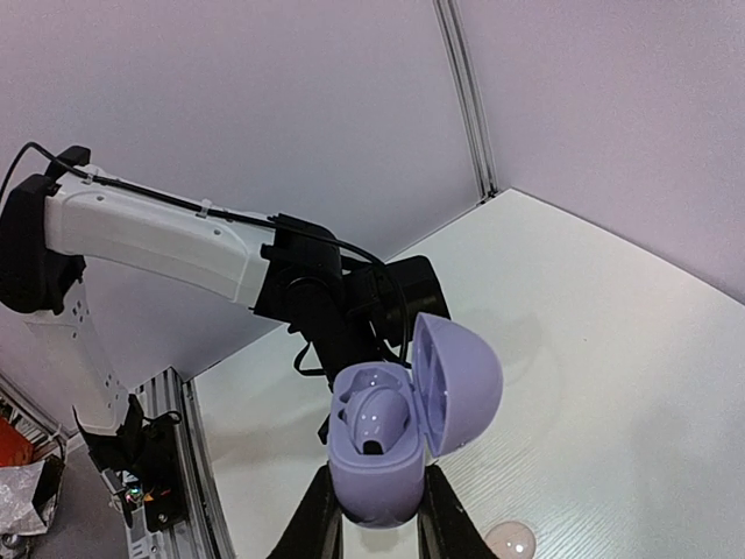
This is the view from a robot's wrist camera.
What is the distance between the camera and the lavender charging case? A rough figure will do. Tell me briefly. 3in from the camera.
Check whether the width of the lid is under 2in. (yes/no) Yes.
